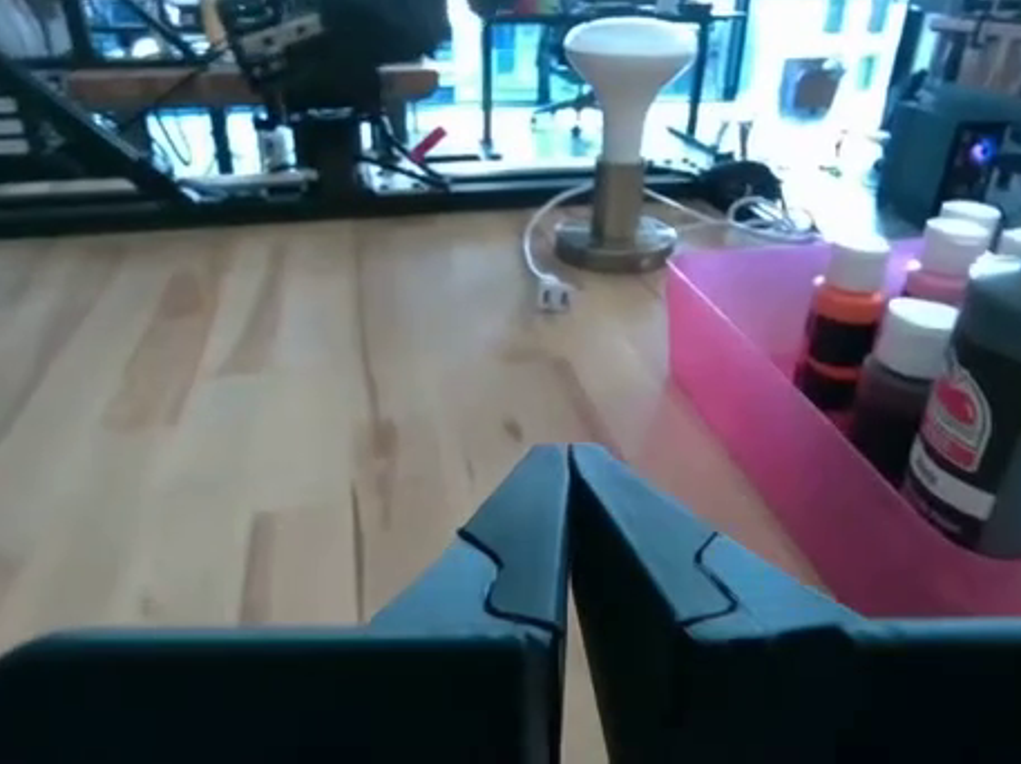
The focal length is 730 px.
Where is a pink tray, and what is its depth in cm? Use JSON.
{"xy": [899, 573], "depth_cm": 23.6}
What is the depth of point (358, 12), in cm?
41.0
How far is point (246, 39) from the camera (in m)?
0.413
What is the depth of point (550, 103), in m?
4.652
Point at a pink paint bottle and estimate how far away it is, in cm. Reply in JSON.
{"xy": [957, 240], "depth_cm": 35.6}
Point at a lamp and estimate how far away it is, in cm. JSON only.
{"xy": [631, 52], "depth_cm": 49.6}
